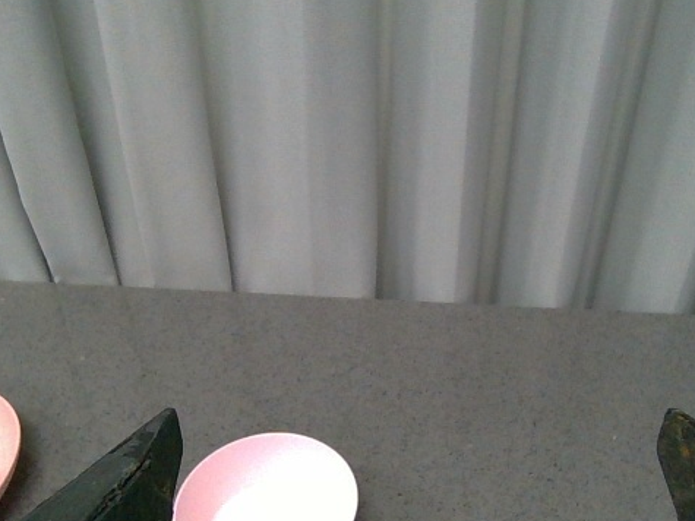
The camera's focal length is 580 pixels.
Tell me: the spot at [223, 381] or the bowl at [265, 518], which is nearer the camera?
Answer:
the bowl at [265, 518]
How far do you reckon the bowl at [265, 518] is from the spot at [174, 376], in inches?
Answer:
approximately 7.7 in
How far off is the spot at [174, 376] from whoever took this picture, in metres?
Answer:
approximately 0.564 m
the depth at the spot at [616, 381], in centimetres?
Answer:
approximately 54.9 cm
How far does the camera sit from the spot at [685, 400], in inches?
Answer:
approximately 20.6 in
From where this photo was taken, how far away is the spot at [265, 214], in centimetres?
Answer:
approximately 65.6 cm
